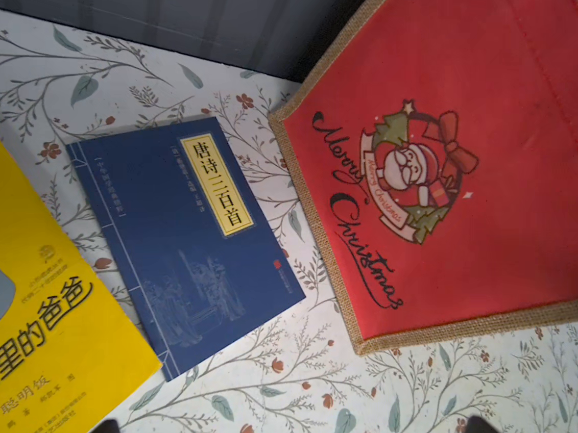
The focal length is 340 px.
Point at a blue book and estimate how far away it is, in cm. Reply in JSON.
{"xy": [203, 264], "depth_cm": 28.2}
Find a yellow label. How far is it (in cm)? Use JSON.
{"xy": [210, 167], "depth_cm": 31.4}
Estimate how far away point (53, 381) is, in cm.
20.9
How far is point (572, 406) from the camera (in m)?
0.456
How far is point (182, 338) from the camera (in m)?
0.257
